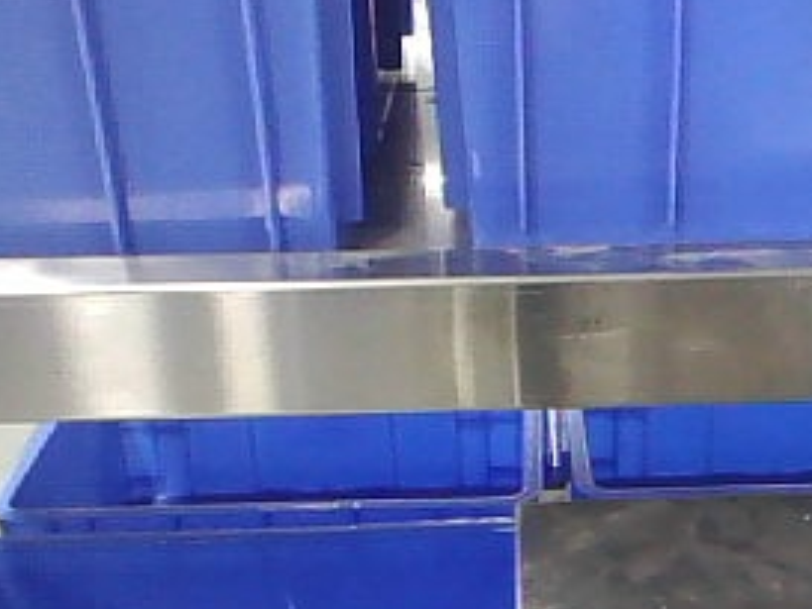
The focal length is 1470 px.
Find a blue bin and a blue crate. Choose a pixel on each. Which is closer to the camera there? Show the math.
Blue bin: pixel (715, 37), depth ≈ 61.3 cm
Blue crate: pixel (254, 473), depth ≈ 143.4 cm
Depths: 61.3 < 143.4
Closer to the camera: blue bin
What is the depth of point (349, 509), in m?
1.135
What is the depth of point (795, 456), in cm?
144.4
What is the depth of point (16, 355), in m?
0.605
